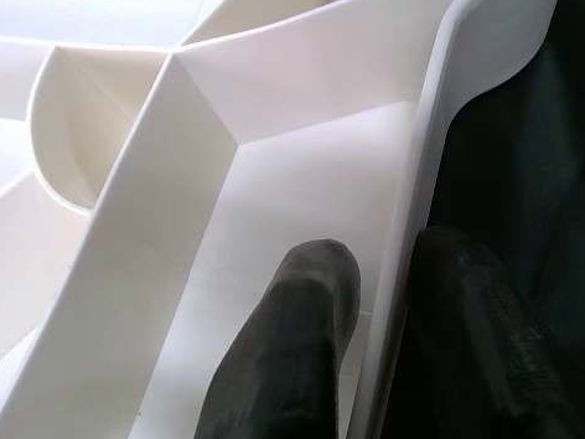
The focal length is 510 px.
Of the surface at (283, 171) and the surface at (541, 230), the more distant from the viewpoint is the surface at (283, 171).
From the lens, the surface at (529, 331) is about 0.060 m away.
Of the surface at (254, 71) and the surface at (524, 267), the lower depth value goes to the surface at (524, 267).
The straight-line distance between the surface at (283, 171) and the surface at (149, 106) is 0.041 m.
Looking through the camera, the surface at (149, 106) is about 0.125 m away.
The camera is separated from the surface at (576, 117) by 0.119 m.
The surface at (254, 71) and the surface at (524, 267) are 0.082 m apart.
